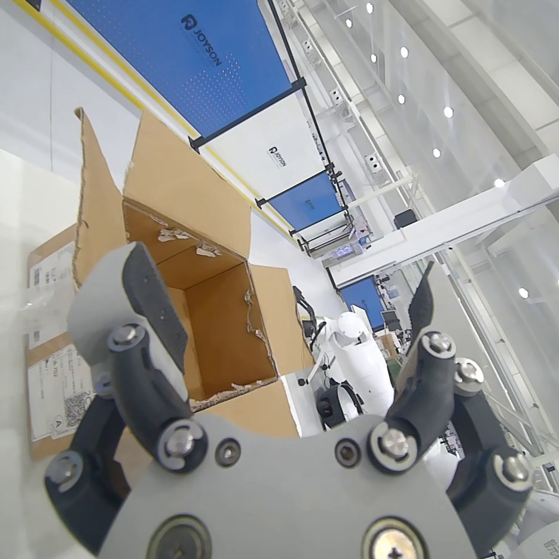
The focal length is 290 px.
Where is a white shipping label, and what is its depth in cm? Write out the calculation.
Location: (60, 386)
Edge pixels: (57, 351), (64, 435)
Size in the image = √((64 - 57)² + (435 - 351)²) = 84 px
Real size ≈ 8.1 cm
Distance = focal length · real size / size in the image = 290 · 8.1 / 84 = 28.0 cm
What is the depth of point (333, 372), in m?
3.539
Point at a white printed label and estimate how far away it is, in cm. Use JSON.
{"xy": [52, 274], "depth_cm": 31.5}
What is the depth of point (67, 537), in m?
0.263
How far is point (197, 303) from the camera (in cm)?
57.5
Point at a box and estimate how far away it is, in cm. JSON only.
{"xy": [235, 309], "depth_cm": 53.9}
